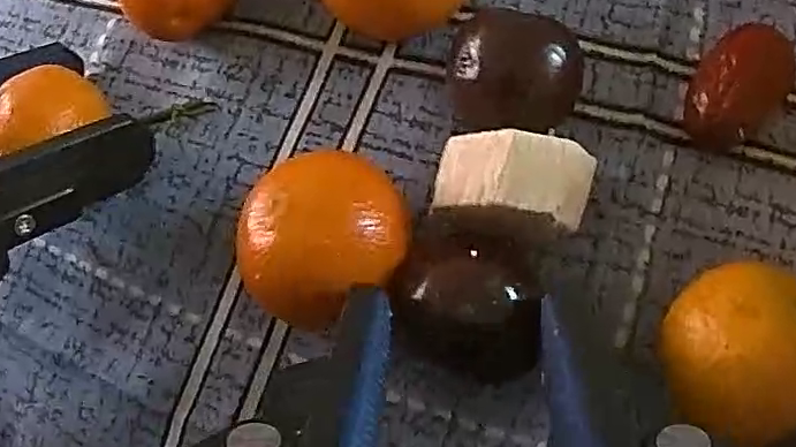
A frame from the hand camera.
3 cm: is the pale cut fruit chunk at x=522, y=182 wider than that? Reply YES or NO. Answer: NO.
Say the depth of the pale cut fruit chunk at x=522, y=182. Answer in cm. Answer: 12.8
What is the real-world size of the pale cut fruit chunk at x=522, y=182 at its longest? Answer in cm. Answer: 2.9
